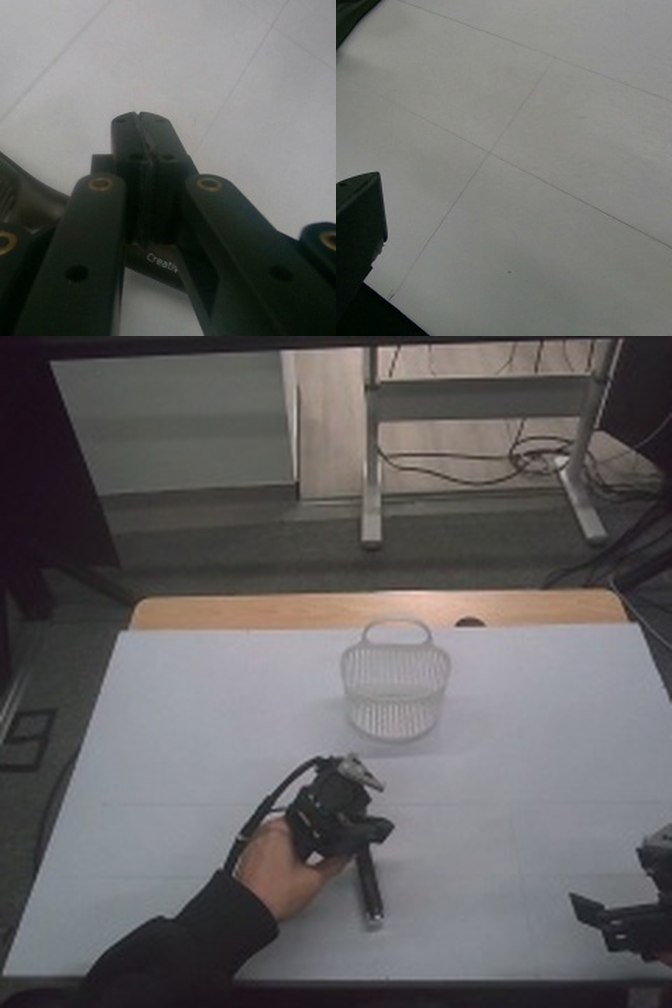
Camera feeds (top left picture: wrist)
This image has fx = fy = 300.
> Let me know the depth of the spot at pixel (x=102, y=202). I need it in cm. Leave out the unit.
7.2
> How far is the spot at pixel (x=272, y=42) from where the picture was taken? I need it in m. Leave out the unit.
0.211
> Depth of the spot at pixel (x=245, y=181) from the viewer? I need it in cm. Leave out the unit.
17.7
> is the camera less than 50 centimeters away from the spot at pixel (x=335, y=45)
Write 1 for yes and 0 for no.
1
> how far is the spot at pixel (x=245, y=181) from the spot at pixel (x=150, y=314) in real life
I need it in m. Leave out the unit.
0.087
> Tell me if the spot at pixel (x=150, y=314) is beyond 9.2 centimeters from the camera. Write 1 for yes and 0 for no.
1
